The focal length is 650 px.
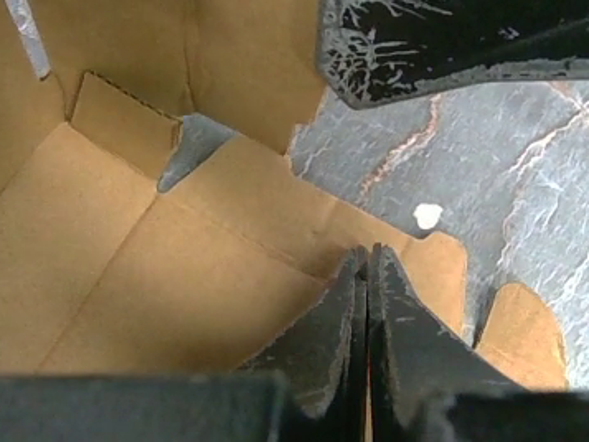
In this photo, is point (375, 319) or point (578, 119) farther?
point (578, 119)

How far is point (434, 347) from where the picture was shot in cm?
8.9

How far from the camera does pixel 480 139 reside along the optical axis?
164 mm

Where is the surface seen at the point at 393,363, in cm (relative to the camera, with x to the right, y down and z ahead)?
(1.3, 1.8, 8.4)

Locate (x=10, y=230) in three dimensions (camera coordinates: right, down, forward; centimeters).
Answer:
(-6.2, 0.2, 15.2)

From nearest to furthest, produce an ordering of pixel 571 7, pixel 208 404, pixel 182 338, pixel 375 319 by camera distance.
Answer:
pixel 208 404, pixel 571 7, pixel 375 319, pixel 182 338

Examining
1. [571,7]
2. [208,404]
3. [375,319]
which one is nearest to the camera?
[208,404]

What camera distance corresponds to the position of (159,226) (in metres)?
0.157

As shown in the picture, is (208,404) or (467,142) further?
(467,142)

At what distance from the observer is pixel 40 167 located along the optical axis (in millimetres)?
155

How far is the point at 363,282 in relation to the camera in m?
0.125

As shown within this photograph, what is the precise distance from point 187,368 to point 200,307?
0.045ft

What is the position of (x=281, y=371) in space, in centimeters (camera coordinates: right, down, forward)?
(-0.1, 1.9, 8.2)

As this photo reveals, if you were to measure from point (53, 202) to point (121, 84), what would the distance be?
31 millimetres

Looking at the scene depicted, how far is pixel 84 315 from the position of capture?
0.151 m

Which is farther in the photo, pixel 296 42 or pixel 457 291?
pixel 457 291

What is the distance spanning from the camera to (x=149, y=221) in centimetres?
15.7

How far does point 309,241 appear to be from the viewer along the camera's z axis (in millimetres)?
157

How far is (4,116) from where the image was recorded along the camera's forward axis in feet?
0.454

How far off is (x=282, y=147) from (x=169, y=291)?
0.138ft

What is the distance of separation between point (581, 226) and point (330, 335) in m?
0.096

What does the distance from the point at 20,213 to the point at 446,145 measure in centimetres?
10.2

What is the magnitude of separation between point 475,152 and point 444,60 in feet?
0.262
